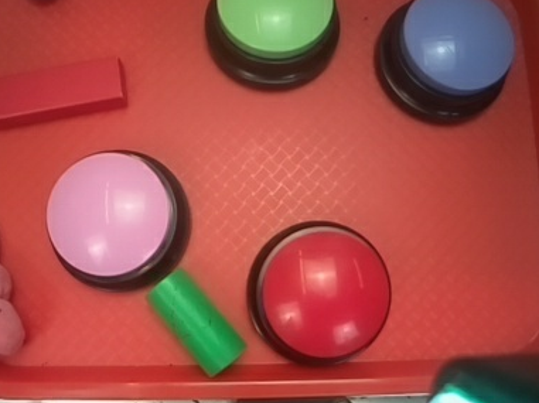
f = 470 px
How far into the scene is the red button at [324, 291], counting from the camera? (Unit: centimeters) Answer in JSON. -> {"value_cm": 25.4}
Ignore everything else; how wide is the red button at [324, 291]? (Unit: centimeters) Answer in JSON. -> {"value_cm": 8.1}
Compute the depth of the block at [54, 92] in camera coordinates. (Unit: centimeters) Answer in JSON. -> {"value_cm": 28.5}
